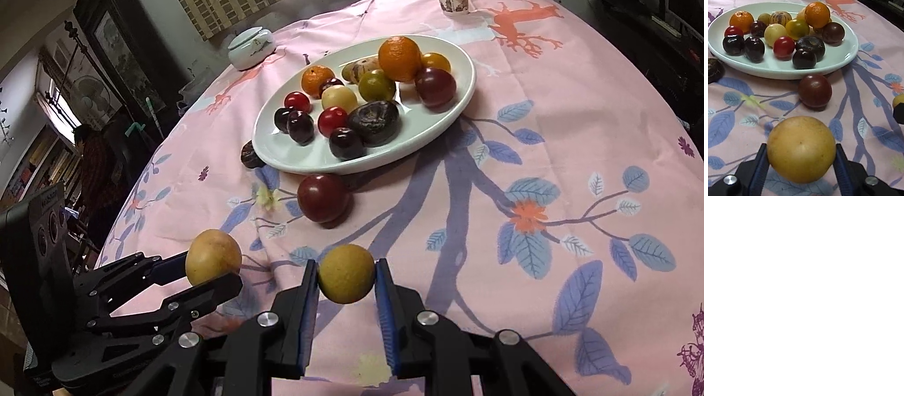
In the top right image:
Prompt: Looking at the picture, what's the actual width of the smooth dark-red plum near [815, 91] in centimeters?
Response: Something like 3.7 centimetres.

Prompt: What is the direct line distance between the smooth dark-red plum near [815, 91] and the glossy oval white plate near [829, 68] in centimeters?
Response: Approximately 4.0 centimetres.

